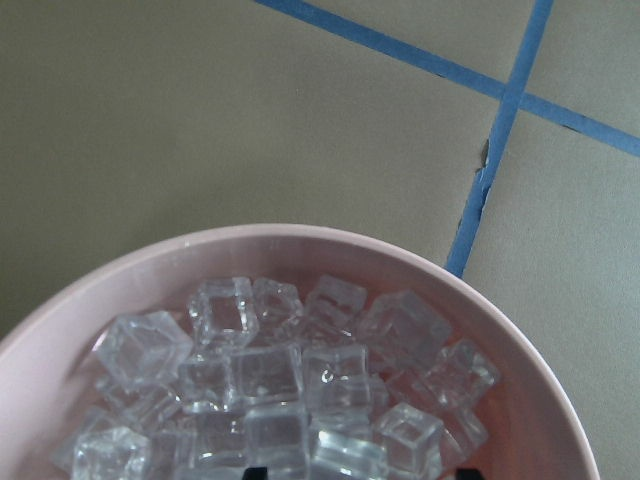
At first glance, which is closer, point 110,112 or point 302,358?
point 302,358

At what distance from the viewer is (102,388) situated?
0.580ft

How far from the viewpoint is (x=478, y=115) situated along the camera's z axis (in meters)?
0.248

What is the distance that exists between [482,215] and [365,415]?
0.417ft

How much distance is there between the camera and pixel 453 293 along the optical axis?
143mm

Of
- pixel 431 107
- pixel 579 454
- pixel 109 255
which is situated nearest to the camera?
pixel 579 454

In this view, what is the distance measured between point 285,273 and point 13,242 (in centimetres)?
14.0

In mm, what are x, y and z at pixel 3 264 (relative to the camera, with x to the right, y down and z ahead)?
(-152, 12, 221)

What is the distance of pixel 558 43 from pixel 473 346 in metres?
0.190

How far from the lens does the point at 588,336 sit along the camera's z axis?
0.244 m

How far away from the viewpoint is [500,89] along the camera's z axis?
0.251 metres

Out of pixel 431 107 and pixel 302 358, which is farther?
pixel 431 107

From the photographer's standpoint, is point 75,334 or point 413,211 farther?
point 413,211

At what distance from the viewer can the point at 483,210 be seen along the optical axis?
0.245 m

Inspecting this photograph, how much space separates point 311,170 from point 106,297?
0.408 ft

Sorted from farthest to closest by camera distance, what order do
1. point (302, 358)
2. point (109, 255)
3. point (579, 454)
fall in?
point (109, 255), point (302, 358), point (579, 454)

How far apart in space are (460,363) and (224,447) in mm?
91

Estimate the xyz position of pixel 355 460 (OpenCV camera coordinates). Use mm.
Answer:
(12, 81, 168)

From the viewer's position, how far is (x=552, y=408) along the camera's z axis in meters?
0.145

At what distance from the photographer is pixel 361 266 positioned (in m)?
0.159

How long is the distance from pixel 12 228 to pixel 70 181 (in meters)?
0.035

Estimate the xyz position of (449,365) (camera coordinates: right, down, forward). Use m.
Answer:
(0.047, 0.046, 0.168)

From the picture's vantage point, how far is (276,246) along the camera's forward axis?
0.485ft
